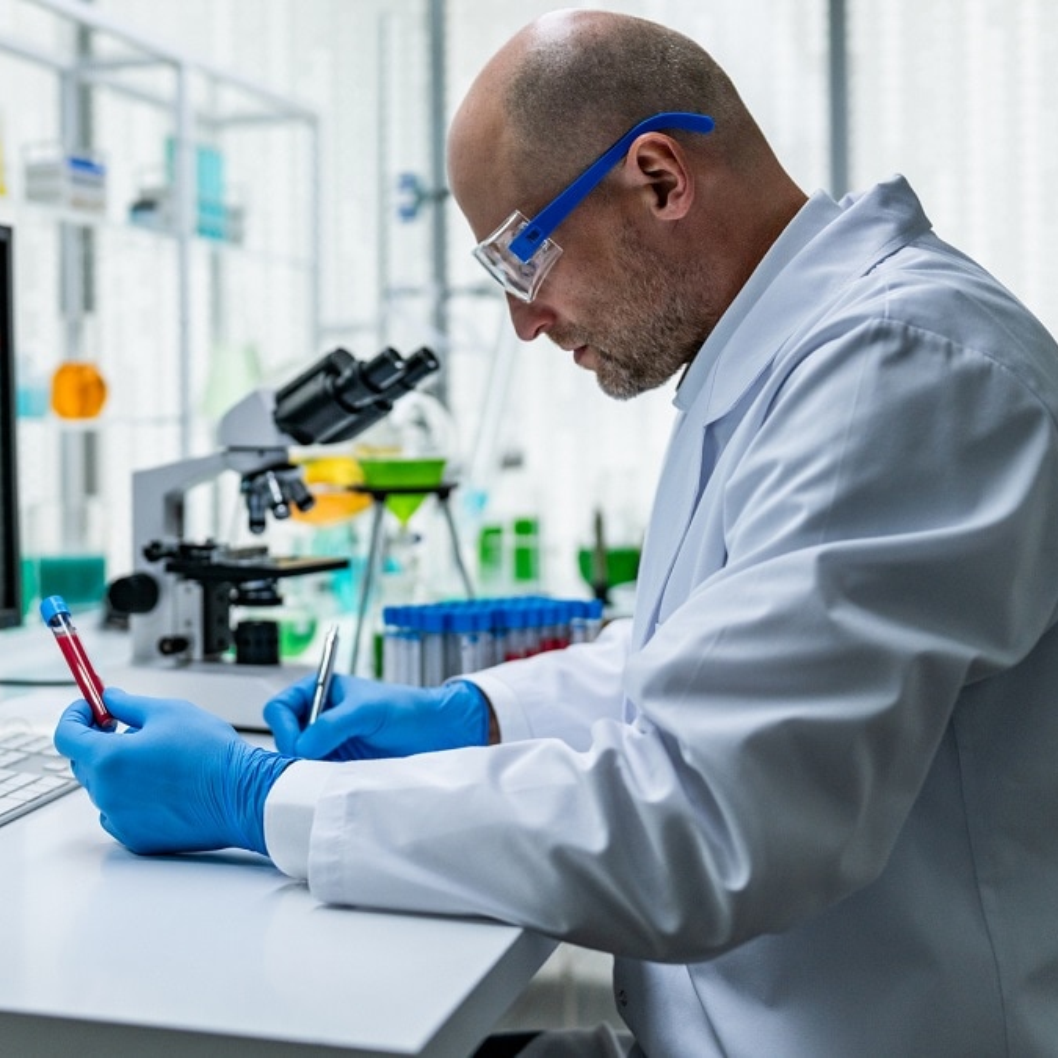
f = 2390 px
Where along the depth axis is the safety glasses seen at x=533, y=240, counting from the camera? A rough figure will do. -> Maybe 1.5 m.
